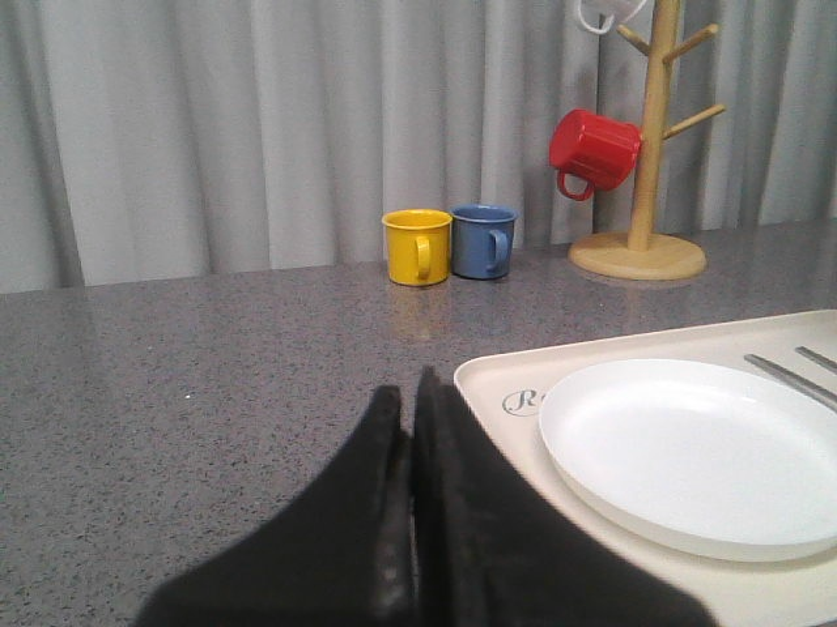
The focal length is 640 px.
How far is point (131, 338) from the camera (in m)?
0.582
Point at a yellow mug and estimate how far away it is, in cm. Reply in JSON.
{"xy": [416, 231], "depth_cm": 66.5}
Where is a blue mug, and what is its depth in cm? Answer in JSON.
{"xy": [484, 227], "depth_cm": 68.4}
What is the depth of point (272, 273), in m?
0.750
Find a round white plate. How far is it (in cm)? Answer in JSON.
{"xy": [710, 460], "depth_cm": 39.1}
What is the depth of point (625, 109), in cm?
80.7
